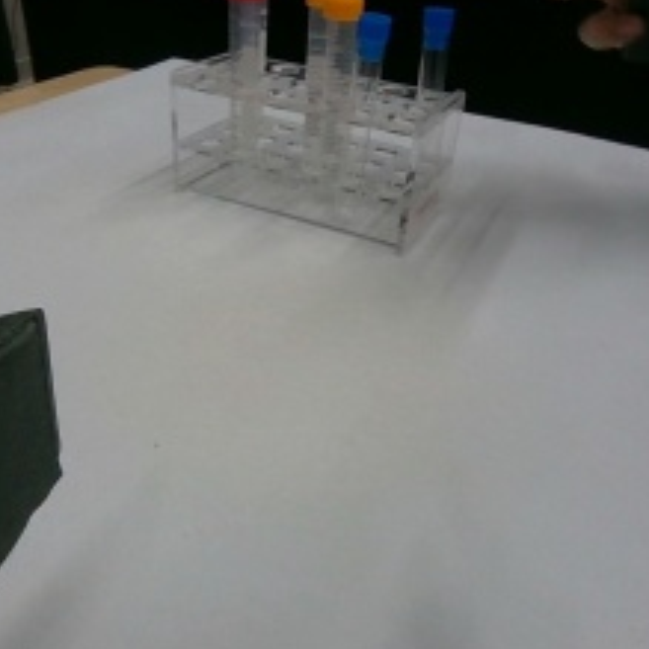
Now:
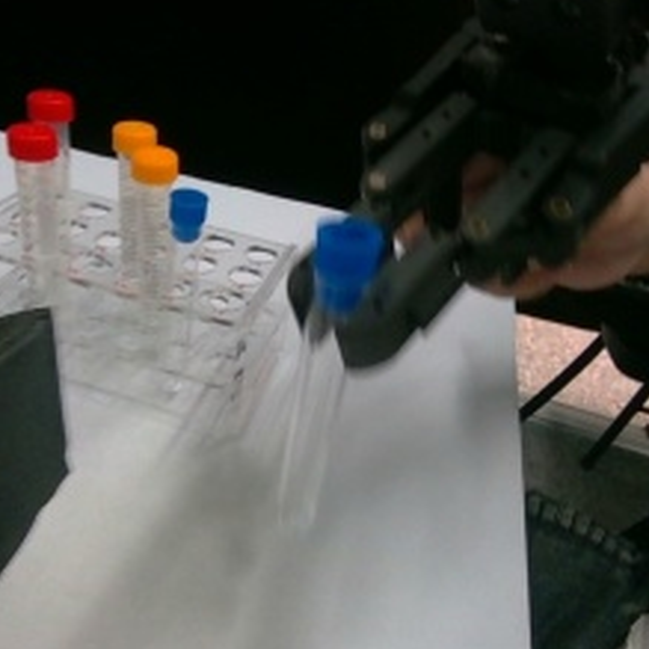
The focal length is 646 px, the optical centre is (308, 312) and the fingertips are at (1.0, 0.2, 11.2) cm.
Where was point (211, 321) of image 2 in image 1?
[390, 138]
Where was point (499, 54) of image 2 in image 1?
out of view
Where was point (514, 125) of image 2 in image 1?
out of view
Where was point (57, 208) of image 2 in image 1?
[260, 46]
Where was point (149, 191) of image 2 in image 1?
[337, 26]
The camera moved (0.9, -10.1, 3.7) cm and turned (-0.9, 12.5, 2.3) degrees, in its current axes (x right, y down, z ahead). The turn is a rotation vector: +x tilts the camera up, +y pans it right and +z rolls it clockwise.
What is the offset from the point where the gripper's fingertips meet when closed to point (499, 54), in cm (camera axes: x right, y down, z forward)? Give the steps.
Same point in image 1: out of view, so can't triangulate
Depth by eye ≈ 20.7 cm
Right of the camera = (x − centre x) × depth ÷ focal length = (499 − 308) × 20.7 ÷ 646 = 6.1 cm
Down from the camera = (y − centre y) × depth ÷ focal length = (54 − 312) × 20.7 ÷ 646 = -8.3 cm
From the fingertips = (right, down, depth) − fingertips = (6.1, -8.3, 20.7) − (1.0, 0.2, 11.2) = (5.1, -8.5, 9.5) cm
Between the fingers? no
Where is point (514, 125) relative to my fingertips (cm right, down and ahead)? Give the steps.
Same point in image 1: out of view, so can't triangulate
Depth by eye ≈ 20.5 cm
Right of the camera = (x − centre x) × depth ÷ focal length = (514 − 308) × 20.5 ÷ 646 = 6.5 cm
Down from the camera = (y − centre y) × depth ÷ focal length = (125 − 312) × 20.5 ÷ 646 = -5.9 cm
From the fingertips = (right, down, depth) − fingertips = (6.5, -5.9, 20.5) − (1.0, 0.2, 11.2) = (5.5, -6.1, 9.3) cm
Between the fingers? no
